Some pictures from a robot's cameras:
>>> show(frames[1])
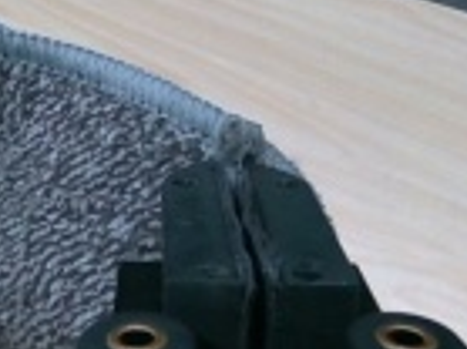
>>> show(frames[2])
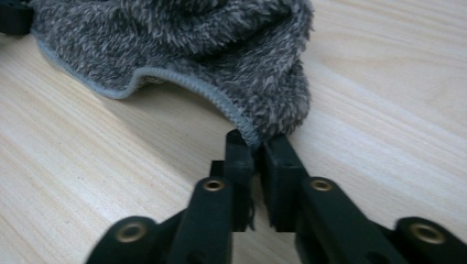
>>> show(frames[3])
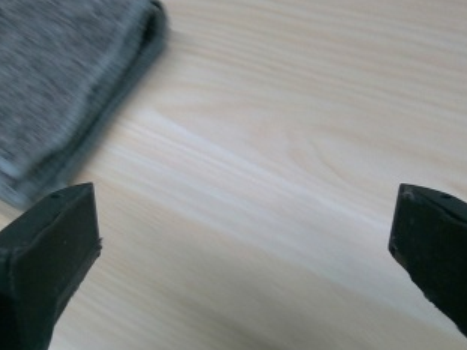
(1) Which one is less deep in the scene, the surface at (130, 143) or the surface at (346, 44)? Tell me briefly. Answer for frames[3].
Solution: Looks like the surface at (130, 143).
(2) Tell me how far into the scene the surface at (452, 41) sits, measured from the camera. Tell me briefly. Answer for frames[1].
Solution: Close to 14.9 inches.
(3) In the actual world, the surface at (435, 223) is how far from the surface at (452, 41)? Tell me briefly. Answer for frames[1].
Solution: About 4.5 inches.
